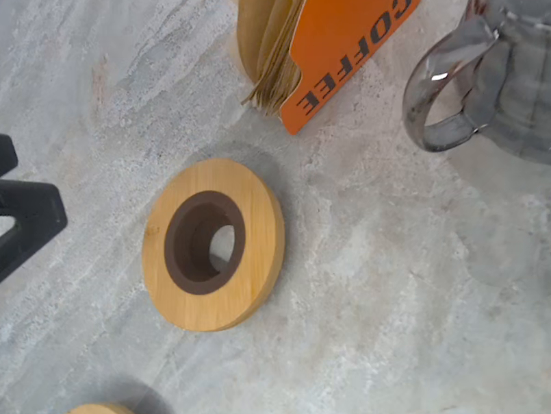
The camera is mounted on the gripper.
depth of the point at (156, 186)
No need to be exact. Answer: 14 in
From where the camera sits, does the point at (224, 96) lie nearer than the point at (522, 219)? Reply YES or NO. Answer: NO
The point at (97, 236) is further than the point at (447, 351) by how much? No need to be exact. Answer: 6 in
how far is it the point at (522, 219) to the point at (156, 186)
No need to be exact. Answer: 10 in
